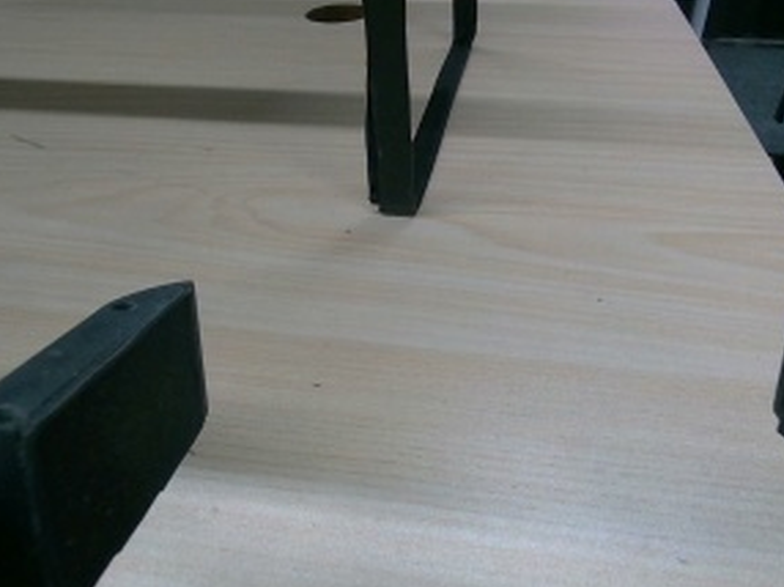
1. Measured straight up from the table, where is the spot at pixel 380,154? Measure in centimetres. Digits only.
2.9
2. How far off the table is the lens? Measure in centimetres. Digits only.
12.8
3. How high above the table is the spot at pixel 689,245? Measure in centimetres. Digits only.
0.0
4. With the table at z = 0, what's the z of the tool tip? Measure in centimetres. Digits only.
5.3
